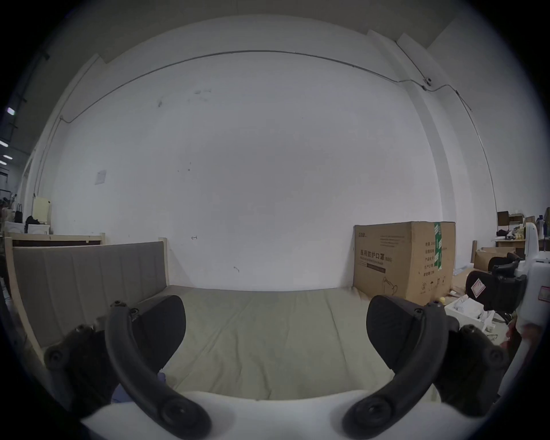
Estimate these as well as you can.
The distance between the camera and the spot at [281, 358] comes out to 42 cm.
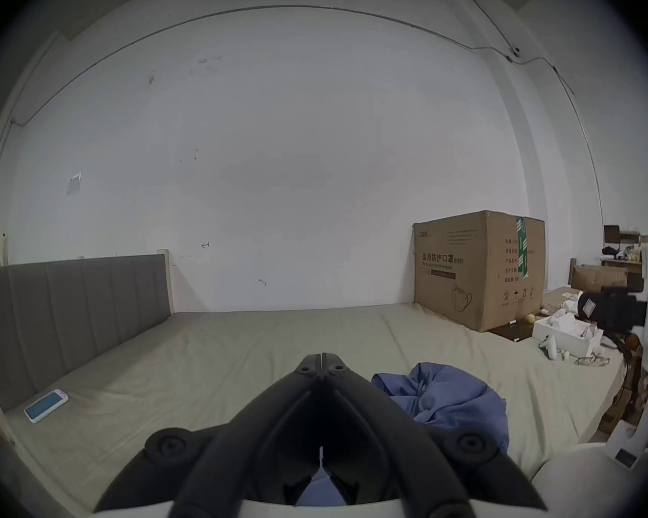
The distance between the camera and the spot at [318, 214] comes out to 122 cm.
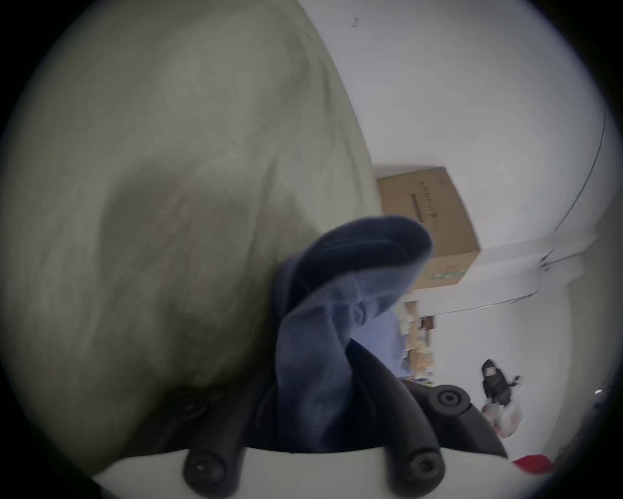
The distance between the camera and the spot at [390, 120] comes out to 72 cm.
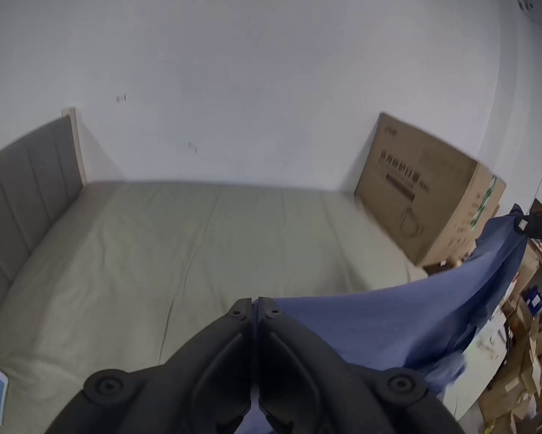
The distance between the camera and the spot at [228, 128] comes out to 85 cm.
